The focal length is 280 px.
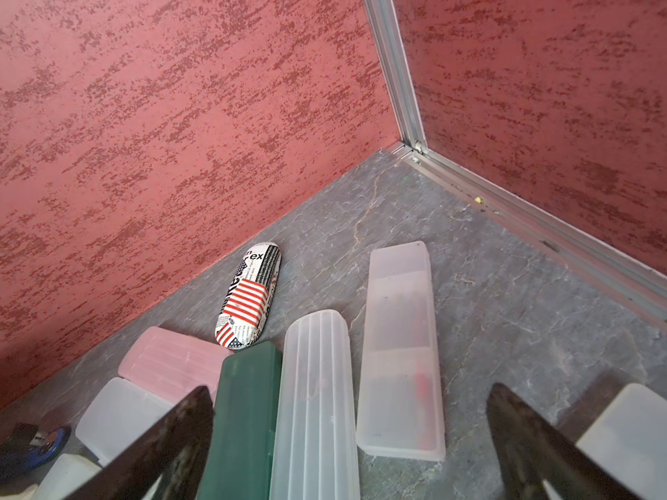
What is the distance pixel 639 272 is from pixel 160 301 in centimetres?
69.3

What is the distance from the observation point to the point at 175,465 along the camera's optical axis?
0.083m

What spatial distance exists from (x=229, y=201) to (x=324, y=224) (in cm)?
18.4

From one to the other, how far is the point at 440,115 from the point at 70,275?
67.4 cm

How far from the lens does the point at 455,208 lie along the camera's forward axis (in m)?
0.363

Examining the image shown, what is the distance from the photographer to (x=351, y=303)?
1.132 feet

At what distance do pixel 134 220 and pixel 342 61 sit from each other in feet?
1.387

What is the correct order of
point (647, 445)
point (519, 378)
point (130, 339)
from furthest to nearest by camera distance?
point (130, 339) > point (519, 378) > point (647, 445)

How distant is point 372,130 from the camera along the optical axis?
538mm

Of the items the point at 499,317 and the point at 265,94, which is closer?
the point at 499,317

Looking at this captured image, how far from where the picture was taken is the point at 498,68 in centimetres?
30.6

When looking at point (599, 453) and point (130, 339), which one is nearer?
point (599, 453)

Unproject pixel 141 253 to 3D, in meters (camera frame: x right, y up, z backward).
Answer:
(-0.341, -0.005, -0.514)

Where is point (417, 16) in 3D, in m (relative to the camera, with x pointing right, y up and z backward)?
(0.118, 0.304, -0.382)

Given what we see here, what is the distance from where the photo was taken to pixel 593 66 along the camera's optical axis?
0.220 m

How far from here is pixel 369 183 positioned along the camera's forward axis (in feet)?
1.589

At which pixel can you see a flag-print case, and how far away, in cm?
(248,298), 38.6 cm

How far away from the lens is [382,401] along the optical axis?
9.30 inches
